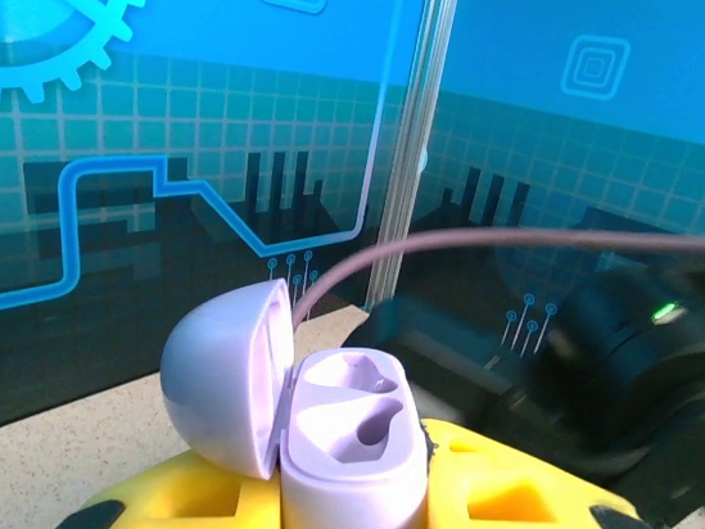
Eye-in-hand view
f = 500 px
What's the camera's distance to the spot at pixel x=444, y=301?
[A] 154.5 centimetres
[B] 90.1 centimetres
[B]

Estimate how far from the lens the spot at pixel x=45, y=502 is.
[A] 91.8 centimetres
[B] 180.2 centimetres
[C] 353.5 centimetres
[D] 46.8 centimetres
[D]

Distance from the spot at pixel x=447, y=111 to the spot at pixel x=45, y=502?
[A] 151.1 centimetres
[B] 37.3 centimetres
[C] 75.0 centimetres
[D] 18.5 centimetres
[C]

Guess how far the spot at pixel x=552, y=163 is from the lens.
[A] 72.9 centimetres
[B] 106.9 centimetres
[A]

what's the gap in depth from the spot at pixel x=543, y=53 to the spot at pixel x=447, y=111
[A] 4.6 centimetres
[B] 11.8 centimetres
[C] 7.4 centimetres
[B]

